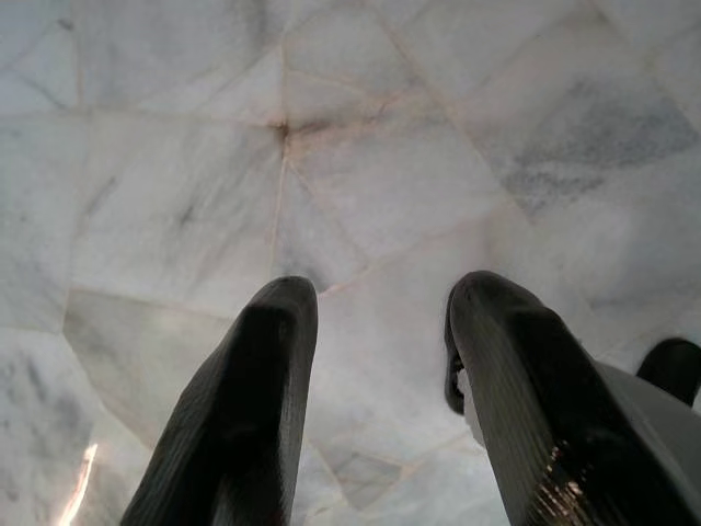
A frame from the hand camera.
What's the depth to pixel (332, 86)? (Unit: cm) Number only.
71.0
Camera distance of pixel (83, 408)? (Unit: cm) Number only.
80.3
Which is nearer in depth, pixel (179, 25) or pixel (517, 125)?
pixel (517, 125)
For the log: distance between pixel (332, 86) and pixel (363, 50)? (Unit: cm) Number only.
7.3
how far away is pixel (517, 125) from pixel (83, 408)
(Unit: cm) Number only.
87.6
Give me the range from the camera to pixel (369, 121). (Unit: cm) Number only.
69.8
